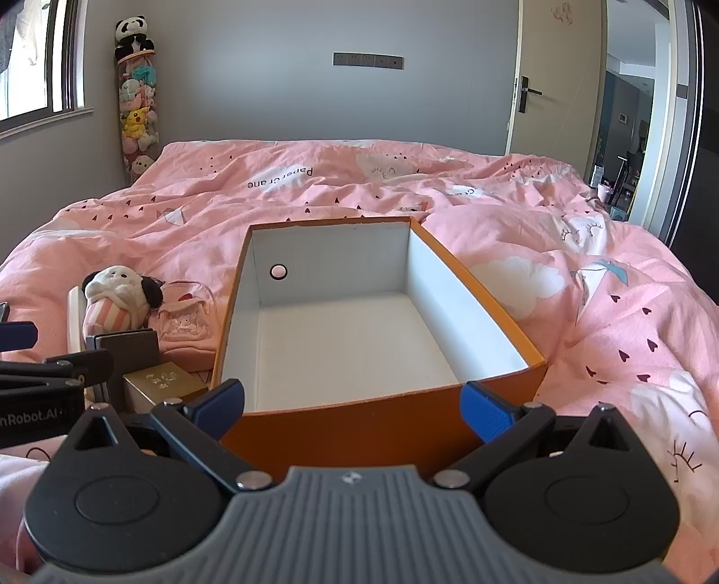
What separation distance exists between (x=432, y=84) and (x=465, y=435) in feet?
7.092

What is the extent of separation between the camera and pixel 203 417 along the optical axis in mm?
94

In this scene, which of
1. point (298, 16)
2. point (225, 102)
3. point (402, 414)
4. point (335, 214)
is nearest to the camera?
point (402, 414)

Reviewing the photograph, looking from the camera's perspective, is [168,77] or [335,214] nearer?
[335,214]

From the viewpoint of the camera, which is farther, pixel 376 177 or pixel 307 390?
pixel 376 177

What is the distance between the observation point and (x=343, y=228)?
43.5 cm

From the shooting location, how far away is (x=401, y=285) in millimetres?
493

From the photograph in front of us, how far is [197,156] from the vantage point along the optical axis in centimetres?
104.9

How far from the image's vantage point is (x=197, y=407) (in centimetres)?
9.4

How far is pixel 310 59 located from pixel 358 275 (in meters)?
1.883

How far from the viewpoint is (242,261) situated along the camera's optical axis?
32.8cm

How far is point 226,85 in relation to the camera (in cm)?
168.6

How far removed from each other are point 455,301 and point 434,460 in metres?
0.176

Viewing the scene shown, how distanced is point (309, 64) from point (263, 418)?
214.3 cm

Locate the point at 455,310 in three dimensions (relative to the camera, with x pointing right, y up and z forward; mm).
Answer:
(108, -7, 345)

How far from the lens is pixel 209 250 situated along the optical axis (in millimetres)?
517

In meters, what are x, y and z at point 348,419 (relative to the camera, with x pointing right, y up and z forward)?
(-0.002, -0.066, 0.185)

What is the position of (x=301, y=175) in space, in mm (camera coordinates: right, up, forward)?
(-130, 321, 803)

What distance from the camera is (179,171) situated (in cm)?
97.6

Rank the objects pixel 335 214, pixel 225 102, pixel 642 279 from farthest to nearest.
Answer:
pixel 225 102
pixel 335 214
pixel 642 279

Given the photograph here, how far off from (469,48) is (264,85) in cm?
130.7

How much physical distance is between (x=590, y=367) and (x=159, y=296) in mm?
487

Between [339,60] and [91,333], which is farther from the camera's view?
[339,60]
